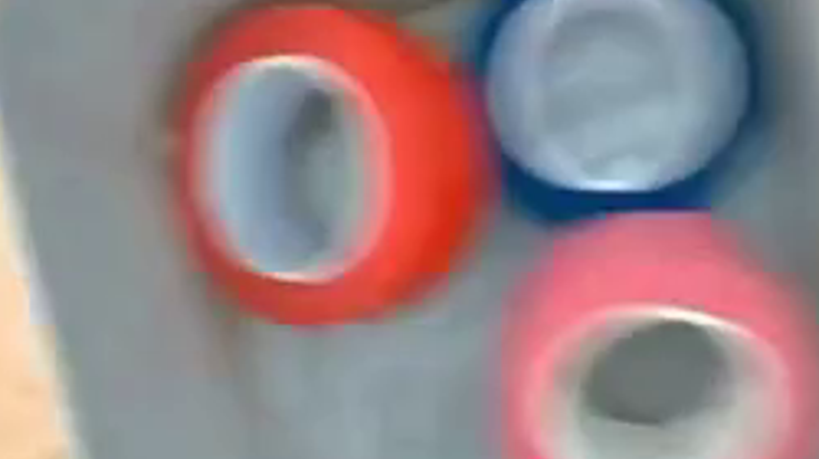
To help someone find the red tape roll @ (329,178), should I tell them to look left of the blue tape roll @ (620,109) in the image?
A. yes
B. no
A

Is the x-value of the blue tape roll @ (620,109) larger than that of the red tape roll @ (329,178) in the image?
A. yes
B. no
A

